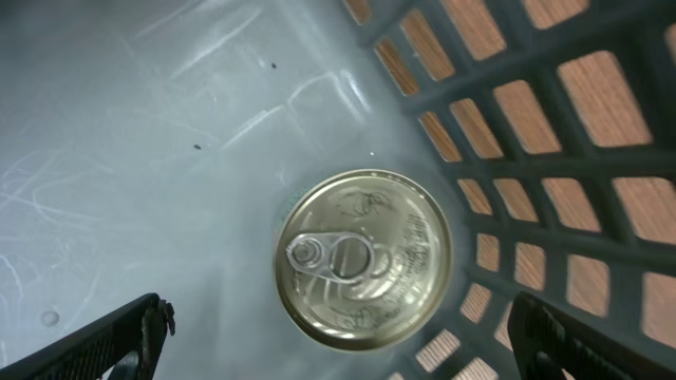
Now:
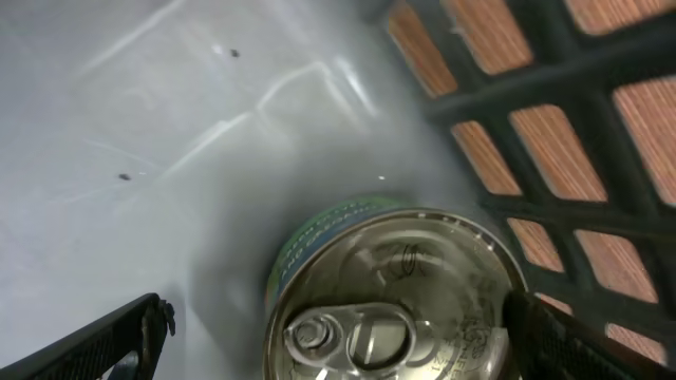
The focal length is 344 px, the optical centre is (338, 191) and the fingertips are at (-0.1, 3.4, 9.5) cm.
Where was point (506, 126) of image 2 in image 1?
[448, 113]
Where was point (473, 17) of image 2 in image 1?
[424, 47]
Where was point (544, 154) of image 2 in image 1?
[469, 129]
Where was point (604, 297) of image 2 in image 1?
[513, 225]
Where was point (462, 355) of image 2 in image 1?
[407, 271]
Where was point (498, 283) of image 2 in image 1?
[429, 221]
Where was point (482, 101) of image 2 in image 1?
[432, 98]
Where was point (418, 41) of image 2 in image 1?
[396, 60]
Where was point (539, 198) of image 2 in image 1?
[471, 161]
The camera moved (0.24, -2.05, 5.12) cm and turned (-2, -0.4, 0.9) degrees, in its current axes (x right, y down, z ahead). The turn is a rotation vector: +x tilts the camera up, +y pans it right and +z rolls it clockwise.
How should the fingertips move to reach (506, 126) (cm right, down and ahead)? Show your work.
Same point in image 1: (448, 113)
Lens distortion: small
Without the rotation = (448, 113) rotated by (2, 0.4, -0.9) degrees = (450, 98)
Shift in x = 450 - 506 = -56 px
Pixels from centre = 450 - 338 = 112 px
Depth = (focal length × move right - pixels from centre × move ahead) / shift = (344 × 0.24 - 112 × 5.12) / (-56) = (82.56 - 573.44) / (-56) = -490.88 / (-56) = 8.8 cm
Right of the camera = (x - centre x) × depth / focal length = (506 - 338) × 8.8 / 344 = 4.3 cm
Down from the camera = (y - centre y) × depth / focal length = (126 - 191) × 8.8 / 344 = -1.7 cm
From the fingertips = (right, down, depth) - fingertips = (4.3, -1.7, 8.8) - (-0.1, 3.4, 9.5) = (4.4, -5.1, -0.7) cm
Would the fingertips close on that exact spot? no
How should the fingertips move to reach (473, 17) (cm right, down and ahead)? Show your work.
Same point in image 1: (424, 47)
Lens distortion: small
Without the rotation = (424, 47) rotated by (2, 0.4, -0.9) degrees = (426, 31)
Shift in x = 426 - 473 = -47 px
Pixels from centre = 426 - 338 = 88 px
Depth = (focal length × move right - pixels from centre × move ahead) / shift = (344 × 0.24 - 88 × 5.12) / (-47) = (82.56 - 450.56) / (-47) = -368 / (-47) = 7.8 cm
Right of the camera = (x - centre x) × depth / focal length = (473 - 338) × 7.8 / 344 = 3.1 cm
Down from the camera = (y - centre y) × depth / focal length = (17 - 191) × 7.8 / 344 = -3.9 cm
From the fingertips = (right, down, depth) - fingertips = (3.1, -3.9, 7.8) - (-0.1, 3.4, 9.5) = (3.2, -7.3, -1.7) cm
Would the fingertips close on that exact spot? no
